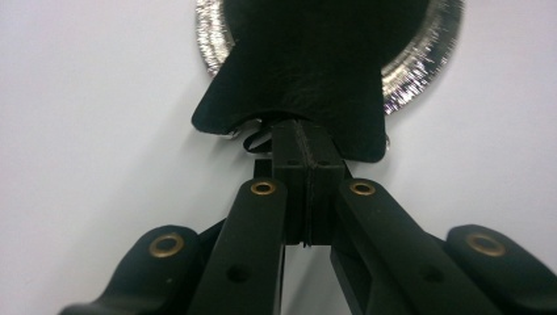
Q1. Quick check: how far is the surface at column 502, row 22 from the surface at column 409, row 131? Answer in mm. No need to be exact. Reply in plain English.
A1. The surface at column 502, row 22 and the surface at column 409, row 131 are 77 mm apart.

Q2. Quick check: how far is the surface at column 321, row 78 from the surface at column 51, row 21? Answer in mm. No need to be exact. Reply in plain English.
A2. The surface at column 321, row 78 and the surface at column 51, row 21 are 163 mm apart.

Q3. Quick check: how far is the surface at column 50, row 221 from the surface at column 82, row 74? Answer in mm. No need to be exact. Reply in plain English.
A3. The surface at column 50, row 221 and the surface at column 82, row 74 are 75 mm apart.

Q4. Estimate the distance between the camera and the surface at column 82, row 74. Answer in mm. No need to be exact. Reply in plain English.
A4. In this image, the depth of the surface at column 82, row 74 is roughly 145 mm.

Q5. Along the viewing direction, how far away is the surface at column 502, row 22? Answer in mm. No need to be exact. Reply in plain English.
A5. Relative to the camera, the surface at column 502, row 22 sits at a depth of 136 mm.

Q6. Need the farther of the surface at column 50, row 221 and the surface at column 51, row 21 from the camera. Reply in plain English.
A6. Seen from the camera, of the surface at column 50, row 221 and the surface at column 51, row 21 the further one is the surface at column 51, row 21.

